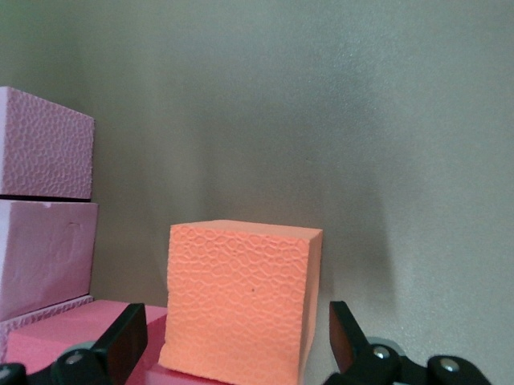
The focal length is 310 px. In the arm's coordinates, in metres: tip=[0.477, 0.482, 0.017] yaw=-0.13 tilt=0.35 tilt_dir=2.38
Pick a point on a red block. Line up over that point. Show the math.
Red block: pixel (87, 330)
Spot straight below the gripper: (238, 306)
Error right in the image ≈ -0.074 m
Error up in the image ≈ -0.011 m
Image right, in the arm's axes = (cos(yaw), sin(yaw)) = (cos(-0.13), sin(-0.13)) = (0.992, -0.130)
Image up, in the arm's axes = (-sin(yaw), cos(yaw)) = (0.130, 0.992)
Move = error right × image right + error up × image up = -0.074 × (0.992, -0.130) + (-0.011) × (0.130, 0.992) = (-0.075, -0.001) m
Target = tip + move = (0.477, 0.482) + (-0.075, -0.001) = (0.402, 0.481) m
Distance to move = √((-0.075)² + (-0.001)²) = 0.075 m
Lined up before moving (within 0.02 m)? 0.075 ≥ 0.02, so no
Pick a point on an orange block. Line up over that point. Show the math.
Orange block: pixel (241, 305)
Spot straight below the gripper: (238, 306)
Error right in the image ≈ 0.018 m
Error up in the image ≈ 0.012 m
Image right, in the arm's axes = (cos(yaw), sin(yaw)) = (cos(-0.13), sin(-0.13)) = (0.992, -0.130)
Image up, in the arm's axes = (-sin(yaw), cos(yaw)) = (0.130, 0.992)
Move = error right × image right + error up × image up = 0.018 × (0.992, -0.130) + 0.012 × (0.130, 0.992) = (0.019, 0.010) m
Target = tip + move = (0.477, 0.482) + (0.019, 0.010) = (0.496, 0.492) m
Distance to move = √(0.019² + 0.010²) = 0.021 m
Lined up before moving (within 0.02 m)? 0.021 ≥ 0.02, so no
